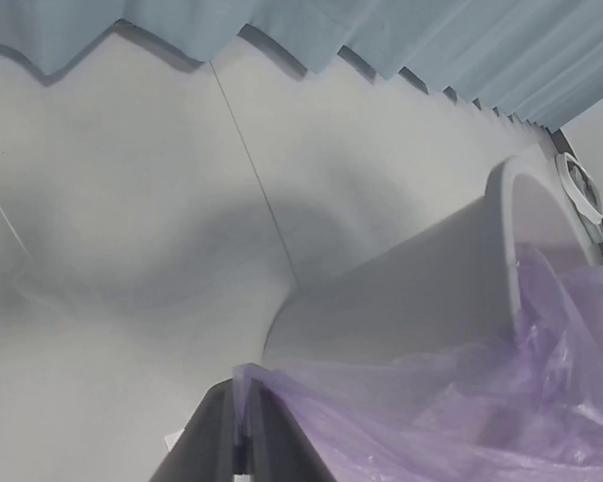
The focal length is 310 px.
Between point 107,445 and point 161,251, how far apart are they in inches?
7.12

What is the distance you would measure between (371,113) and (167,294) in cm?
48.2

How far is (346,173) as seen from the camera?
0.452 m

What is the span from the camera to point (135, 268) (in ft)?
0.829

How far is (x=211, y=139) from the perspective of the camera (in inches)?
13.57

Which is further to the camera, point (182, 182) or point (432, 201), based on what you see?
point (432, 201)

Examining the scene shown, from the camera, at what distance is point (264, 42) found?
46.8cm

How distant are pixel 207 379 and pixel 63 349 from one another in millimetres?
129

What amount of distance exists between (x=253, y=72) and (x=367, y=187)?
0.247 meters

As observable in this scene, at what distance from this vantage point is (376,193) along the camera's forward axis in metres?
0.474

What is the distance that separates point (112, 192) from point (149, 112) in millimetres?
115

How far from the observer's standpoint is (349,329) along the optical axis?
0.640 feet

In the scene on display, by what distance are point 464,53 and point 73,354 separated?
858 millimetres

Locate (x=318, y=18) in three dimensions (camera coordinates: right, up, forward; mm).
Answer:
(36, 302, 368)

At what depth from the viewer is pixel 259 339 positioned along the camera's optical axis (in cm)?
29.6

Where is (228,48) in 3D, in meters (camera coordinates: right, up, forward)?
(-0.103, 0.300, 0.420)

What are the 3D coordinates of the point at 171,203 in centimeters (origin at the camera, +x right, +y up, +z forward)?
(-13.0, 3.8, 29.1)

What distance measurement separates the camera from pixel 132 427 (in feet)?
0.684

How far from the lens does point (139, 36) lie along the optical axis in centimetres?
33.9

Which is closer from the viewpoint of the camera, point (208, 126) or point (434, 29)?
point (208, 126)

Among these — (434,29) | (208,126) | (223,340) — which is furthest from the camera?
(434,29)

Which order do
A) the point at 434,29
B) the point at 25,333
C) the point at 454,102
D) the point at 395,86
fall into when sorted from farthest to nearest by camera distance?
the point at 454,102
the point at 395,86
the point at 434,29
the point at 25,333

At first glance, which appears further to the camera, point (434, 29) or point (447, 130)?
point (447, 130)
